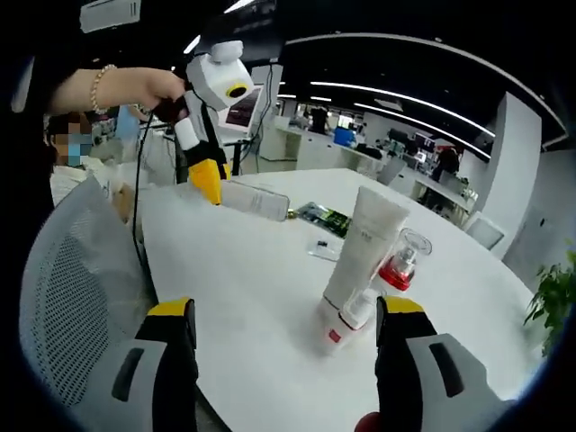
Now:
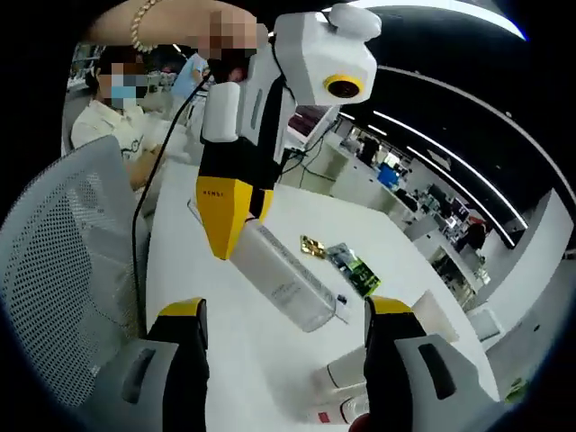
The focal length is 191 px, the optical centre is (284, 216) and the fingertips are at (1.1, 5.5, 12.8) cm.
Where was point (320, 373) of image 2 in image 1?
[320, 303]
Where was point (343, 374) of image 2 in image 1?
[336, 293]
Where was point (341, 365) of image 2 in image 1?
[331, 285]
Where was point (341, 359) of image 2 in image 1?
[330, 282]
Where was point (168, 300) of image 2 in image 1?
[169, 294]
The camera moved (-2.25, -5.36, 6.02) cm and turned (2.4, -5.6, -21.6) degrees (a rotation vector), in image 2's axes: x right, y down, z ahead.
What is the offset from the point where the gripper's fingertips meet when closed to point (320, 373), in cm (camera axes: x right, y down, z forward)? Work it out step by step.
Same point in image 1: (320, 303)
Lens distortion: too large to triangulate
Depth ≈ 18.6 cm
Right of the camera ≈ 4.8 cm
Down from the camera ≈ 20.7 cm
From the fingertips = (right, down, depth) - fingertips = (4.8, 20.7, 18.6) - (1.1, 5.5, 12.8) = (3.7, 15.2, 5.8) cm
Would closing now pinch that exact spot? no
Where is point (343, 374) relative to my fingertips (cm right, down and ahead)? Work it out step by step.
Same point in image 1: (336, 293)
Lens distortion: too large to triangulate
Depth ≈ 15.8 cm
Right of the camera ≈ 6.9 cm
Down from the camera ≈ 18.6 cm
From the fingertips = (right, down, depth) - fingertips = (6.9, 18.6, 15.8) - (1.1, 5.5, 12.8) = (5.8, 13.1, 3.0) cm
Would closing now pinch that exact spot? no
